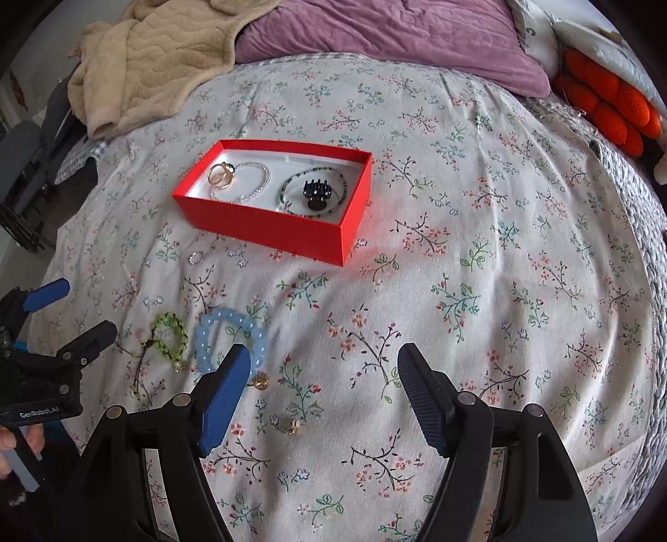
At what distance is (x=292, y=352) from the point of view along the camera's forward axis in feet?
0.65

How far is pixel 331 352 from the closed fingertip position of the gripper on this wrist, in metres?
0.06

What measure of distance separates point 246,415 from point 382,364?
11.5 centimetres

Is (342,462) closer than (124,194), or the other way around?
(342,462)

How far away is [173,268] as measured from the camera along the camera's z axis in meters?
0.24

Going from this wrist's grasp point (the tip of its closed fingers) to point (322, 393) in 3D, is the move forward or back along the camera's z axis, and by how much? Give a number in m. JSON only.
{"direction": "forward", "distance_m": 0.048}

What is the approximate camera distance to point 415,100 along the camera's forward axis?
0.30 metres

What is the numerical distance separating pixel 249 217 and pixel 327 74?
1.093 ft

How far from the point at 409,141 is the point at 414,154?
0.088 ft

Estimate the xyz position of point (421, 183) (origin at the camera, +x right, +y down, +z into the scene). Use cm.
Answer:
(10.6, -11.0, 25.7)

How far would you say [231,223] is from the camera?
229 millimetres

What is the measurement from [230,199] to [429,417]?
0.24 m

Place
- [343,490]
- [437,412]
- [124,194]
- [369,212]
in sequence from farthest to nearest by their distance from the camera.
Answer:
1. [124,194]
2. [369,212]
3. [343,490]
4. [437,412]

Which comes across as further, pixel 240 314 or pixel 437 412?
pixel 240 314

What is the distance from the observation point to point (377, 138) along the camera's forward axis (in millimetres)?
291

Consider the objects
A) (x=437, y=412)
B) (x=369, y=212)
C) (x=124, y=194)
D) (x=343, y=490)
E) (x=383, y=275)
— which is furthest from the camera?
(x=124, y=194)

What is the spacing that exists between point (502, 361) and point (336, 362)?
0.451ft

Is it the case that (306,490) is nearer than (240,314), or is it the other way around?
(306,490)

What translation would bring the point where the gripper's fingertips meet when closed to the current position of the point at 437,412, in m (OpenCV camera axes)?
(0.034, 0.005, -0.061)

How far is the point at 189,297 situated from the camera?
0.739ft

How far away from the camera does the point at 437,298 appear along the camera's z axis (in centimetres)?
19.9

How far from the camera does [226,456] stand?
15.8 centimetres

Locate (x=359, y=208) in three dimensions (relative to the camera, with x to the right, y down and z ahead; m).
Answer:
(0.030, -0.067, 0.225)

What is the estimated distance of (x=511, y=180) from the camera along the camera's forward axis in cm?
24.0

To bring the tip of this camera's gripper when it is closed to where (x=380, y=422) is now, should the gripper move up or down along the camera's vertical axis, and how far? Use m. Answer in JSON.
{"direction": "down", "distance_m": 0.064}

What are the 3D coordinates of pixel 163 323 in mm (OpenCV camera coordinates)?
(-162, 42, 217)

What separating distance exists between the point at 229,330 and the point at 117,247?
0.23m
